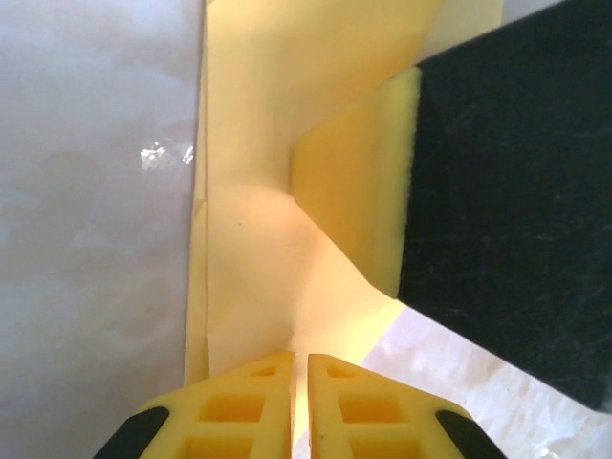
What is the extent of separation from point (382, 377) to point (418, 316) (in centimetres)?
5.2

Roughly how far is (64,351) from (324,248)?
0.202 feet

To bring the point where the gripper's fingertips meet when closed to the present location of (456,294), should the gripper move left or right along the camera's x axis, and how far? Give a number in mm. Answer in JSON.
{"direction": "right", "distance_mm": 19}

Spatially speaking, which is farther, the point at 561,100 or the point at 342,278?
the point at 342,278

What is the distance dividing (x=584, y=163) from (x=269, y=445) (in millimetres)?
53

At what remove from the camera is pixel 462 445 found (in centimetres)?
5.4

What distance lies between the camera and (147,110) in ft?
0.236

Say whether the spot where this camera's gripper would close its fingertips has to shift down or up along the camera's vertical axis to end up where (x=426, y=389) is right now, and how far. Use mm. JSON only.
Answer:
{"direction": "down", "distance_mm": 21}

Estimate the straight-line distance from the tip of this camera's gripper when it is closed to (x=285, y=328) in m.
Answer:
0.011

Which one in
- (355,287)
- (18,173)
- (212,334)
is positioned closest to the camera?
(18,173)

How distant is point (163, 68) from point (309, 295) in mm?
62

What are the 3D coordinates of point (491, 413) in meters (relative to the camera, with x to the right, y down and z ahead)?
(0.083, 0.078, 0.160)

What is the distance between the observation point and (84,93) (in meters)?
0.066

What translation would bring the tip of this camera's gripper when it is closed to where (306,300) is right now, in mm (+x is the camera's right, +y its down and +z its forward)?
(1, -16, 5)

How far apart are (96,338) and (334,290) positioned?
2.28 inches

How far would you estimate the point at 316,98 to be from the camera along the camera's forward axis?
0.091 metres

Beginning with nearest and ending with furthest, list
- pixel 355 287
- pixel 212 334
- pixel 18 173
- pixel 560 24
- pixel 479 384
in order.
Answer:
pixel 560 24, pixel 18 173, pixel 212 334, pixel 355 287, pixel 479 384

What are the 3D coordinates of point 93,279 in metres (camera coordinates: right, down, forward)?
(-0.040, 0.009, 0.072)

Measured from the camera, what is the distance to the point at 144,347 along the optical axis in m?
0.079

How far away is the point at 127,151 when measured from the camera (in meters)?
0.071

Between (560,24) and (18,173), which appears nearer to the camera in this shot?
(560,24)

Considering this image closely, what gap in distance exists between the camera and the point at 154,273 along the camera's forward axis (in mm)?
78

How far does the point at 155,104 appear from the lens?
0.073m

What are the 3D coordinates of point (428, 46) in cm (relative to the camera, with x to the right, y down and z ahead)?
(3.7, -5.4, 10.7)

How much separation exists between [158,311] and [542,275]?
6.9cm

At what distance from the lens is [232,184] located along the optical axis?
83mm

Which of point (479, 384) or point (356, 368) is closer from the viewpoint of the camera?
point (356, 368)
